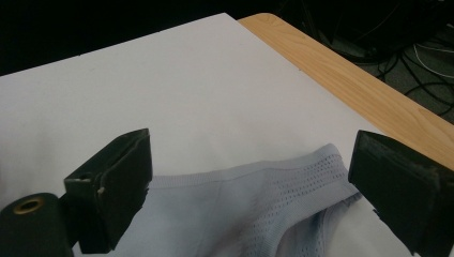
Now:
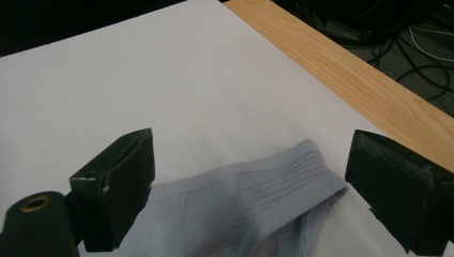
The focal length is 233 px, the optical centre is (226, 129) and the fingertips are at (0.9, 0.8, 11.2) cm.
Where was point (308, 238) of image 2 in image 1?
[325, 235]
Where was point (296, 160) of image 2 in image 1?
[319, 162]
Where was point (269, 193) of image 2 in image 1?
[294, 188]
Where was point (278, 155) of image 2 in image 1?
[303, 157]
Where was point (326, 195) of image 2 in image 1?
[346, 194]
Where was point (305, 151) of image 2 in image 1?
[328, 154]
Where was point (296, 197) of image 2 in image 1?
[316, 194]
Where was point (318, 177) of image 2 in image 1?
[339, 178]
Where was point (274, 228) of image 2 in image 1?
[299, 219]
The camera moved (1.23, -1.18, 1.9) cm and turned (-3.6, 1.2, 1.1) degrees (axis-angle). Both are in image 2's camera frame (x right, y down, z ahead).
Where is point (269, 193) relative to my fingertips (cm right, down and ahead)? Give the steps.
Same point in image 1: (294, 188)
Lens distortion: small
Without the rotation = (294, 188) rotated by (3.6, -1.2, -1.1) degrees = (289, 171)
Parallax in y = 171 − 193 = -22 px
Pixels from centre = 171 − 129 = 42 px
Depth = (focal length × move down − pixels from centre × move ahead) / parallax = (233 × (-1.18) − 42 × 1.9) / (-22) = (-274.94 − 79.8) / (-22) = -354.74 / (-22) = 16.1 cm
Right of the camera = (x − centre x) × depth / focal length = (269 − 226) × 16.1 / 233 = 3.0 cm
Down from the camera = (y − centre y) × depth / focal length = (193 − 129) × 16.1 / 233 = 4.4 cm
From the fingertips = (right, down, depth) − fingertips = (3.0, 4.4, 16.1) − (0.9, 0.8, 11.2) = (2.1, 3.6, 4.9) cm
If I closed now, would that point be between the fingertips? no
